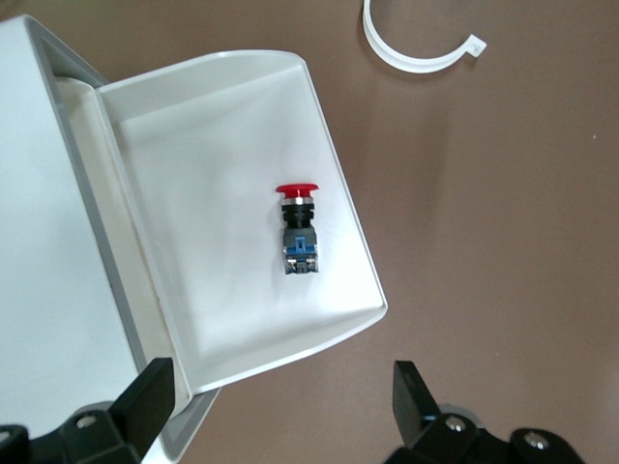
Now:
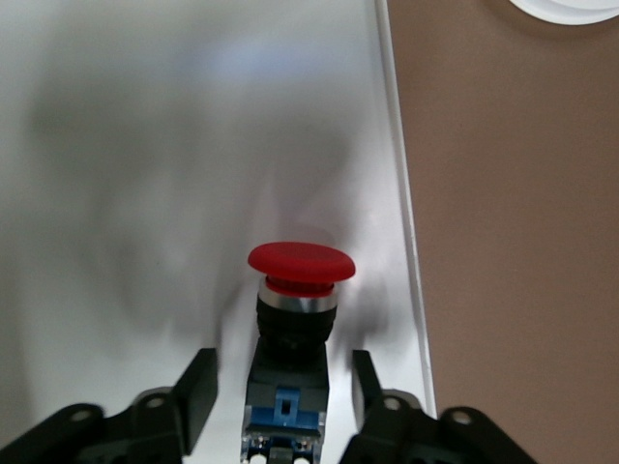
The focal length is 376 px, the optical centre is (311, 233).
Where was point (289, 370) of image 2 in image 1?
[299, 229]
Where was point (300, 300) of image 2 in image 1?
[298, 199]
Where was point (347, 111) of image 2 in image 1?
[305, 128]
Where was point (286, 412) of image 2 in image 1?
[301, 247]
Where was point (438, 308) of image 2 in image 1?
[389, 243]
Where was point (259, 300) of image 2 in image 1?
[282, 205]
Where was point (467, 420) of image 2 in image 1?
on the gripper
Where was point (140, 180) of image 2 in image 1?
[222, 172]
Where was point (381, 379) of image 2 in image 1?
[343, 243]
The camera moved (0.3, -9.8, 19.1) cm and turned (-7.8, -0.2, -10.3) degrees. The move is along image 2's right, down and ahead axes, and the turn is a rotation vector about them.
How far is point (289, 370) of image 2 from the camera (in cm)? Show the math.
Match in image 1: (299, 229)
Lens distortion: small
Corrected for the turn = (299, 229) rotated by (7.8, 0.2, 10.3) degrees = (306, 176)
Disparity in y = 176 - 370 = -194 px
Pixels from centre = 176 - 233 = -57 px
Depth = (focal length * move down - pixels from centre * move ahead) / disparity = (376 * (-9.8) - (-57) * 19.1) / (-194) = (-3684.8 - (-1088.7)) / (-194) = -2596.1 / (-194) = 13.4 cm
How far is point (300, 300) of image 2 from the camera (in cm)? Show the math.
Match in image 1: (298, 199)
Lens distortion: small
Corrected for the turn = (298, 199) rotated by (7.8, 0.2, 10.3) degrees = (310, 145)
Disparity in y = 145 - 300 = -155 px
Pixels from centre = 145 - 233 = -88 px
Depth = (focal length * move down - pixels from centre * move ahead) / disparity = (376 * (-9.8) - (-88) * 19.1) / (-155) = (-3684.8 - (-1680.8)) / (-155) = -2004 / (-155) = 12.9 cm
